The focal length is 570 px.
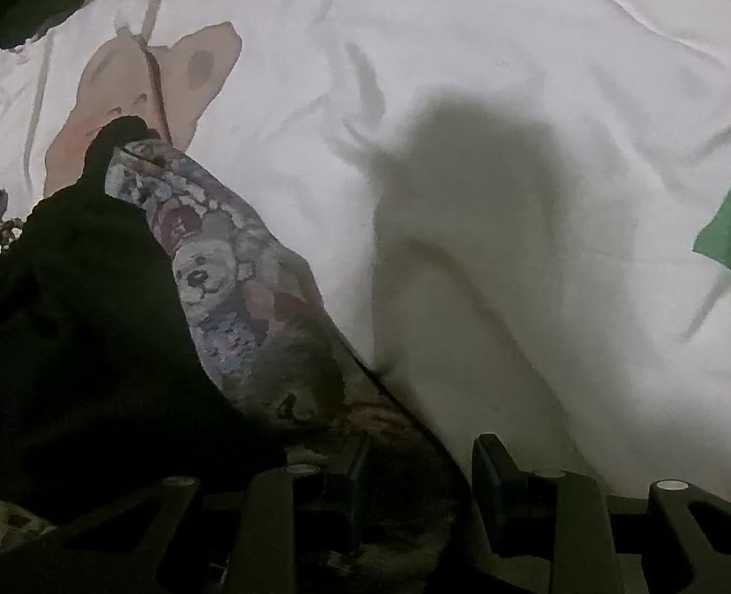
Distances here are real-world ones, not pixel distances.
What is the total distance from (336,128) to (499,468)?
176mm

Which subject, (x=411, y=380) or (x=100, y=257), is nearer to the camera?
(x=411, y=380)

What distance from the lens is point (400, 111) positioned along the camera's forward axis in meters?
0.228

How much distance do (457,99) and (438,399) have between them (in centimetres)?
12.0

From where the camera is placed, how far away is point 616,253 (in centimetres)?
16.5

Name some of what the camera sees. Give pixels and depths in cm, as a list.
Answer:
- white bedsheet [587,101]: 19.0 cm
- teddy-bear print garment [237,283]: 20.0 cm

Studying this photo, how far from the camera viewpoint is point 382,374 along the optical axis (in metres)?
0.188

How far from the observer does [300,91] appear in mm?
264

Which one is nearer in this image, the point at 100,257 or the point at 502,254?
the point at 502,254

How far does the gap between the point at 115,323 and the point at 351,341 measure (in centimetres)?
10.0

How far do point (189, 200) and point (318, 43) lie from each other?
111 mm

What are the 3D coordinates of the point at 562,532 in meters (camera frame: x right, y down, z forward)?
(0.028, 0.034, 0.073)

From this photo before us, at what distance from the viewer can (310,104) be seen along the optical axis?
25.6 centimetres

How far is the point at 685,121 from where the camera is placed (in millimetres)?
167

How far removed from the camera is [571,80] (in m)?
0.196

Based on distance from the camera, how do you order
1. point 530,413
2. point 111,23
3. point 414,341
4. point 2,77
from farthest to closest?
point 2,77
point 111,23
point 414,341
point 530,413

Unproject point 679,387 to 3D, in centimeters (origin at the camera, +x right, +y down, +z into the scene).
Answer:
(8.9, 2.5, 14.2)

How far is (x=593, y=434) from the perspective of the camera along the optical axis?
0.490 ft
